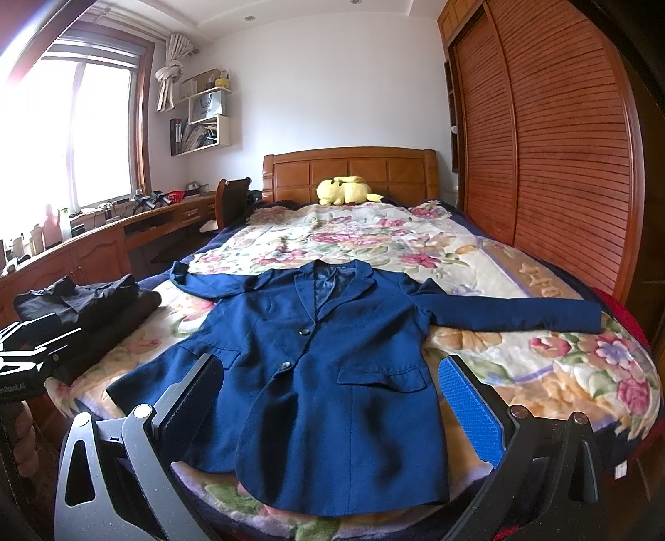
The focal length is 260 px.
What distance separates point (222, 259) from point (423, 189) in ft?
4.86

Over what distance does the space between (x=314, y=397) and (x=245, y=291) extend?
0.41 meters

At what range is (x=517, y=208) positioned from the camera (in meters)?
0.85

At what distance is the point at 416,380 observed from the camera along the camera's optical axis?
0.38 meters

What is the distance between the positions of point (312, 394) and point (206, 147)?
2135mm

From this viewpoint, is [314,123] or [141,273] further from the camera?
[314,123]

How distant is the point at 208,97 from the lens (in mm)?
1587

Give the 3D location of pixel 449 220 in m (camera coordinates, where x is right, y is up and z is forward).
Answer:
(0.666, 0.335, 1.376)

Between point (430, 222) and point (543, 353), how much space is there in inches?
41.43

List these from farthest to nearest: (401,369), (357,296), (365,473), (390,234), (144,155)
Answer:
(144,155) → (390,234) → (357,296) → (401,369) → (365,473)

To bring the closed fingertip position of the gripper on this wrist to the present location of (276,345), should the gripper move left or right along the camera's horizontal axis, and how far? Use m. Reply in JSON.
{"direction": "left", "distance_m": 0.110}

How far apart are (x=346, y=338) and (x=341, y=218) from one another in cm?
114.6

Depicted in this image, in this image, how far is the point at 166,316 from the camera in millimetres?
612

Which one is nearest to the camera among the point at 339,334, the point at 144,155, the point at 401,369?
the point at 401,369

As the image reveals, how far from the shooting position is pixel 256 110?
177.6cm

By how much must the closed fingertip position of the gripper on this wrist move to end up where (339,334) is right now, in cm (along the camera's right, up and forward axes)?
(1.2, -7.2, 37.3)

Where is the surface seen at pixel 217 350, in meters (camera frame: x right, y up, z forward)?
(-0.227, -0.140, 0.465)

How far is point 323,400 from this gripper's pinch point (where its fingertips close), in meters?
0.26

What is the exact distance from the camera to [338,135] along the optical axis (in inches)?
71.03

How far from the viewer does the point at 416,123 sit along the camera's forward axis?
1.67 m

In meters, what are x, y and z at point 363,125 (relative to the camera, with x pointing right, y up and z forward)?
(0.235, 1.171, 1.744)

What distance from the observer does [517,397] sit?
0.957ft

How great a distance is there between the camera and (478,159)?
3.941 ft

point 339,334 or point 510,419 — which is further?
point 339,334

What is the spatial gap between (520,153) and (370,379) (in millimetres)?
1029

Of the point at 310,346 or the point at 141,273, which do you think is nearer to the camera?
the point at 310,346

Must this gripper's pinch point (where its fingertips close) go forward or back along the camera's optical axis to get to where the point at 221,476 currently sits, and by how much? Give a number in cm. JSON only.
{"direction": "forward", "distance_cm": 10.1}
